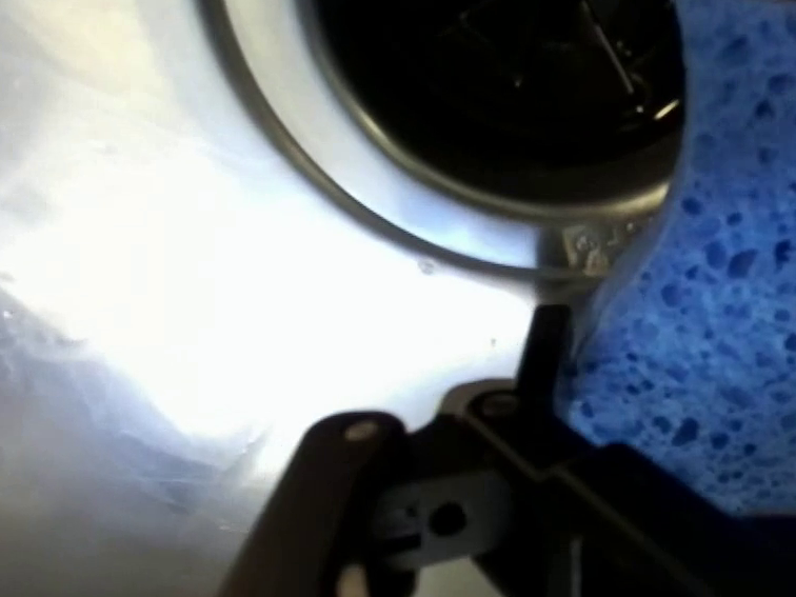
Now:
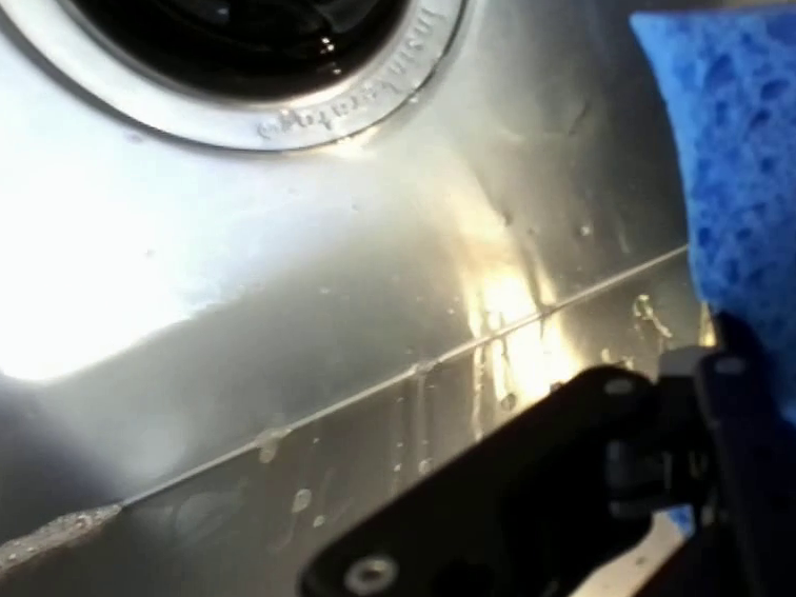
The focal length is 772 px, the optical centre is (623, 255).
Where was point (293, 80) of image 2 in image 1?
[606, 174]
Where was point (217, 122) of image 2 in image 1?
[525, 236]
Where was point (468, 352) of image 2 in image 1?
hidden
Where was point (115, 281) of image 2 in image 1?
hidden
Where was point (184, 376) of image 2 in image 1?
hidden
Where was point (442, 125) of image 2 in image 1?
out of view
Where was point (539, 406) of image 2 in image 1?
on the gripper
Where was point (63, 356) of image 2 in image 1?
hidden
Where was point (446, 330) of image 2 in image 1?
hidden
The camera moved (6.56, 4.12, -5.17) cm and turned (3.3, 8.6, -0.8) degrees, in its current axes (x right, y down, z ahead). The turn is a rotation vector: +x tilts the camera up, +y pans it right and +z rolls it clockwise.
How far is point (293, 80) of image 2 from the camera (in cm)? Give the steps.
Match in image 1: (606, 174)
Lens distortion: small
Without the rotation = (606, 174) rotated by (-3.3, -8.6, 0.8) degrees = (490, 217)
Parallax in x = 490 − 293 = 197 px
Pixels from centre = 490 − 623 = -133 px
Depth = (focal length × move right − pixels from centre × move ahead) ÷ parallax = (772 × 6.56 − (-133) × (-5.17)) ÷ 197 = (5064.32 − 687.61) ÷ 197 = 4376.71 ÷ 197 = 22.2 cm
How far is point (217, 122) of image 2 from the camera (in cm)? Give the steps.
Match in image 1: (525, 236)
Lens distortion: small
Without the rotation = (525, 236) rotated by (-3.3, -8.6, 0.8) degrees = (404, 278)
Parallax in x = 404 − 217 = 187 px
Pixels from centre = 404 − 623 = -219 px
Depth = (focal length × move right − pixels from centre × move ahead) ÷ parallax = (772 × 6.56 − (-219) × (-5.17)) ÷ 187 = (5064.32 − 1132.23) ÷ 187 = 3932.09 ÷ 187 = 21.0 cm
